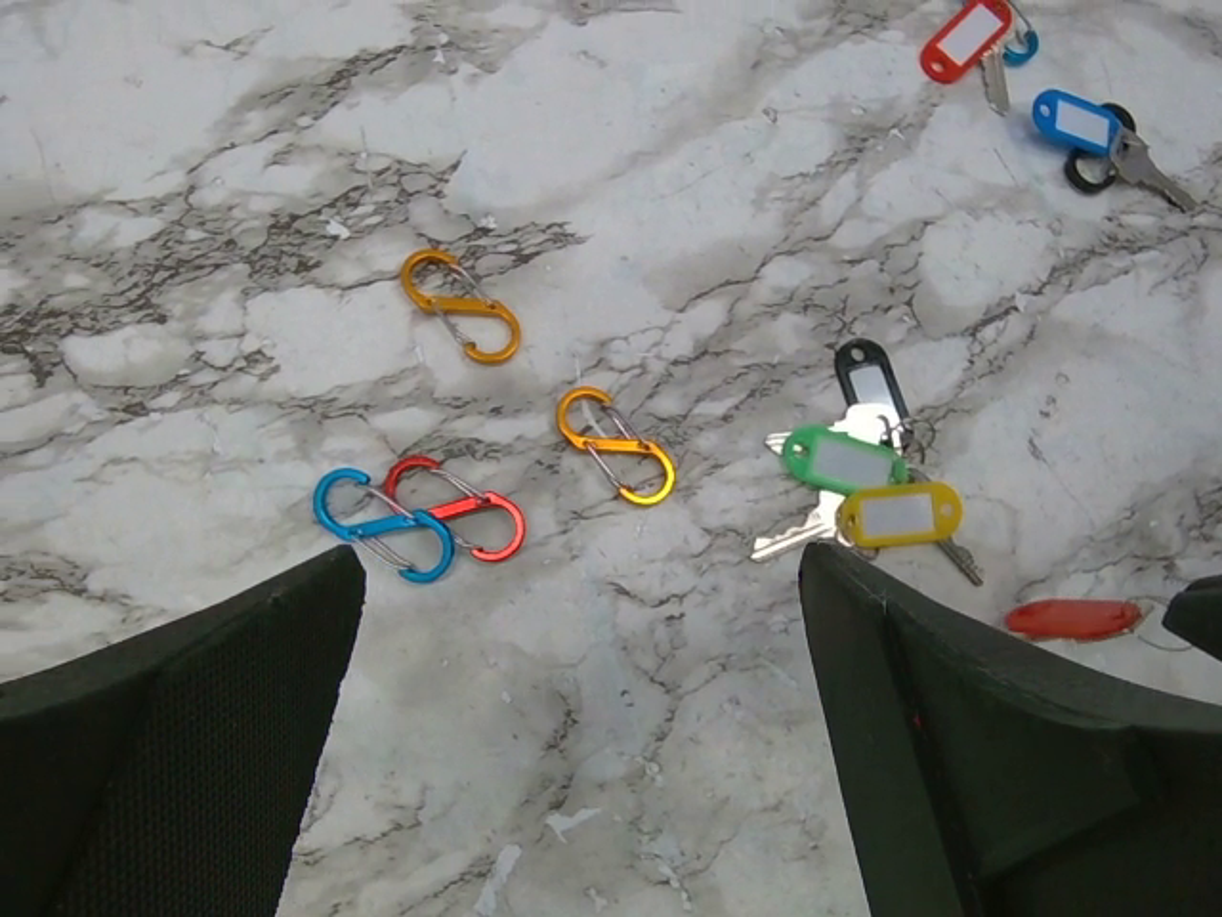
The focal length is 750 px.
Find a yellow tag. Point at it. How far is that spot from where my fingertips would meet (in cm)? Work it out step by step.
Where the fingertips would meet: pixel (581, 562), depth ≈ 14.9 cm
Yellow tag: pixel (905, 514), depth ≈ 28.0 cm
Ahead = object depth − fingertip depth = 28.0 − 14.9 = 13.1 cm
Right of the fingertips ≈ 11.5 cm
Down from the fingertips ≈ -0.1 cm
Straight-line distance = √(ahead² + right² + down²) = √(13.1² + 11.5² + (-0.1)²) = 17.4 cm
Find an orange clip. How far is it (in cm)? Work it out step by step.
Location: (482, 304)
Edges: (412, 256), (510, 355)
Span in the image = √((510 − 412)² + (355 − 256)²) = 139 px
Actual span ≈ 5.2 cm
Depth = focal length × actual span / span in the image = 750 × 5.2 / 139 = 28.1 cm
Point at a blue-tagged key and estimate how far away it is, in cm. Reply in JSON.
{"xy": [1066, 119], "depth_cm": 32.7}
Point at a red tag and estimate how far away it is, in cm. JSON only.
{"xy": [957, 48], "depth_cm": 33.6}
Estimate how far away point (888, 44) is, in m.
0.34
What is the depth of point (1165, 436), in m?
0.31
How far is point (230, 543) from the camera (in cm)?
24.5
